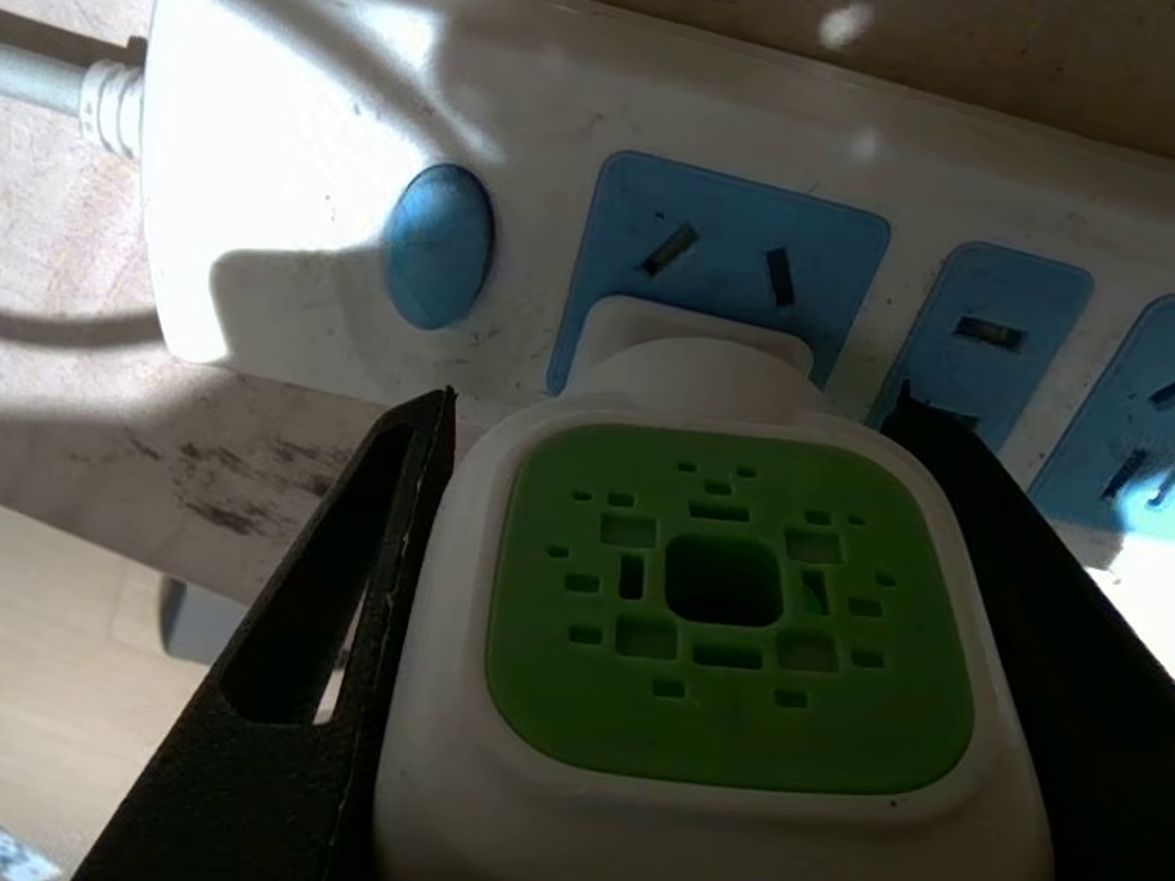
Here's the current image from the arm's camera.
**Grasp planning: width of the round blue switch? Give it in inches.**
Approximately 0.5 inches.

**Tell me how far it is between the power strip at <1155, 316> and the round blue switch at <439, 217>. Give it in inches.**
Approximately 3.5 inches.

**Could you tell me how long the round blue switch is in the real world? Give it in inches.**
Approximately 0.8 inches.

